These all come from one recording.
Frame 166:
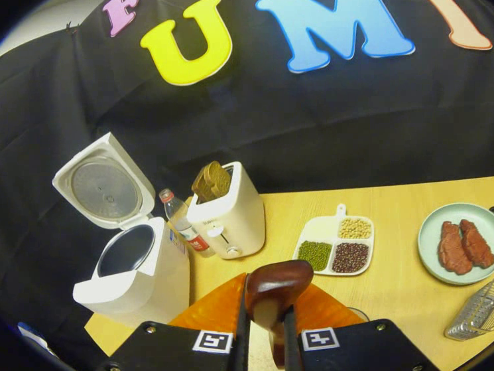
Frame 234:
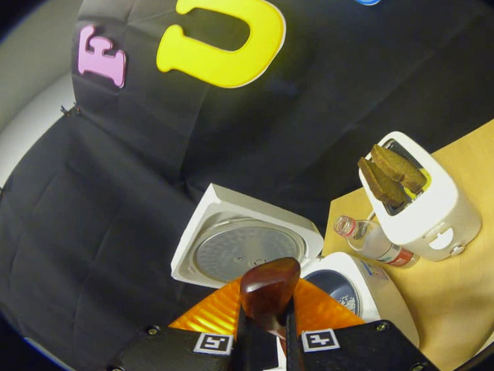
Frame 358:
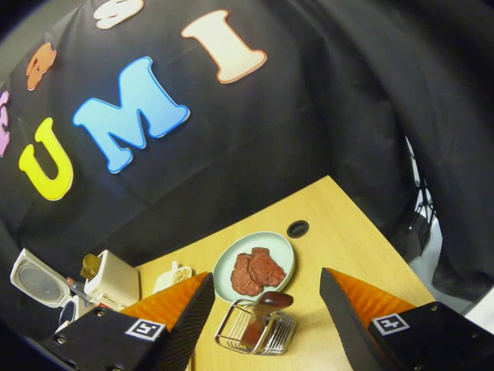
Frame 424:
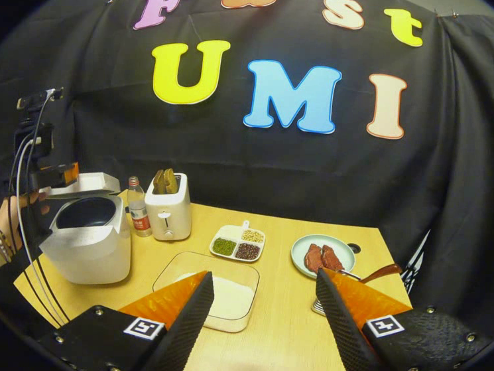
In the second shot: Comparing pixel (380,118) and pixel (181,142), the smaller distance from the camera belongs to pixel (380,118).
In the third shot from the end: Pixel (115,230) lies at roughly 70 centimetres from the camera.
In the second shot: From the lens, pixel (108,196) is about 76 centimetres away.
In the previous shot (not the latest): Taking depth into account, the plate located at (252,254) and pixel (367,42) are 68 centimetres apart.
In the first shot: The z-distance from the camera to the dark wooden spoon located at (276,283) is 9 centimetres.
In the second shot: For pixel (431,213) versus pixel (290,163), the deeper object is pixel (290,163).
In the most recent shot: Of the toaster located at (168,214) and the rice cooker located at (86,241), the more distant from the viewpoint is the toaster.
